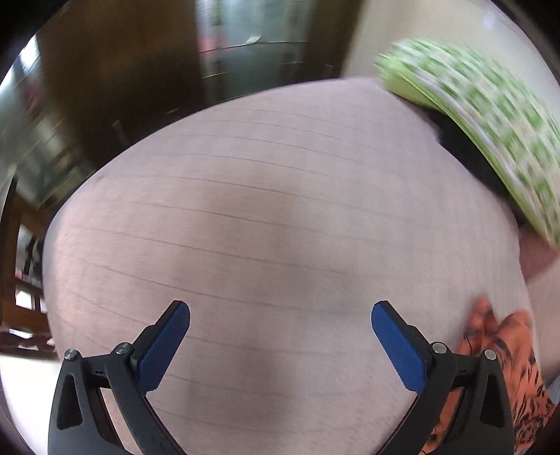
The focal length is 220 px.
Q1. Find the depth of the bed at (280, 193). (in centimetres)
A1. 19.7 centimetres

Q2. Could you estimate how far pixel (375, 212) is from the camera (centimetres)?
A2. 19.8 centimetres

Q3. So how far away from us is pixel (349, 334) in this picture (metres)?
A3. 0.150 metres

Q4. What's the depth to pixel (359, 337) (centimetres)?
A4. 14.9 centimetres

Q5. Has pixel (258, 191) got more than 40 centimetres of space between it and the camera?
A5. no

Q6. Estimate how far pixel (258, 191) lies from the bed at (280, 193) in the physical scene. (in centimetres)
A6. 2.0 centimetres

